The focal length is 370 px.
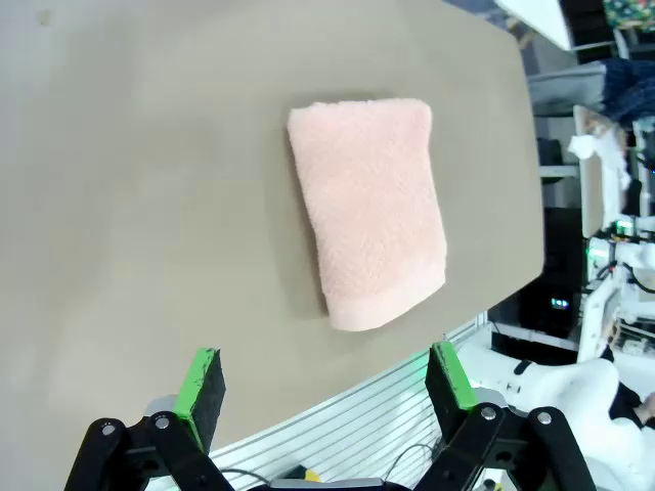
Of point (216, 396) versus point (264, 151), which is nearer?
point (216, 396)

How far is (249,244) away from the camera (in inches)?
15.29

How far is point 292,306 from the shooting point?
423mm

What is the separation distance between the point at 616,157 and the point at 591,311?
39.42 inches

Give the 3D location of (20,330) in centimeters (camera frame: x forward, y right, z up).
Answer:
(25.4, -28.3, -7.3)

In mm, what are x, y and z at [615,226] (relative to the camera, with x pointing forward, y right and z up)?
(1810, 1795, 155)

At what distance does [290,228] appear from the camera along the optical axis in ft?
1.361

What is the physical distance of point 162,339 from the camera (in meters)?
0.339

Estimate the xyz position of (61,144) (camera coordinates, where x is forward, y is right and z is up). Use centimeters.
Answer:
(27.0, -24.3, 9.8)

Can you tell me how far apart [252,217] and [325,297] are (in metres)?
0.123

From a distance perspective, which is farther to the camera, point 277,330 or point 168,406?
point 277,330

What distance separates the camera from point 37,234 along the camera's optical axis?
0.263m

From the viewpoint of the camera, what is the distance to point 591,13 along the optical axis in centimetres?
181.0

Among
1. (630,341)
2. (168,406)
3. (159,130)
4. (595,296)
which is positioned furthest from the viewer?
(630,341)

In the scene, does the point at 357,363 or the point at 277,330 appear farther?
the point at 357,363

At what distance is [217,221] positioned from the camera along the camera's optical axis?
0.366 meters

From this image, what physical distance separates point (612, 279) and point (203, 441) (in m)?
2.376

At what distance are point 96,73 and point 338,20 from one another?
12.31 inches

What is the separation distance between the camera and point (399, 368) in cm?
74.9

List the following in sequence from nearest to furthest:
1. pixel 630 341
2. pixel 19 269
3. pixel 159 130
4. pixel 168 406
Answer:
pixel 168 406, pixel 19 269, pixel 159 130, pixel 630 341

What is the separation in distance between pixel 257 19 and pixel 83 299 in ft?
1.161

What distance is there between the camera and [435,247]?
468 mm

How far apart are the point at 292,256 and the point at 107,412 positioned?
0.874 ft
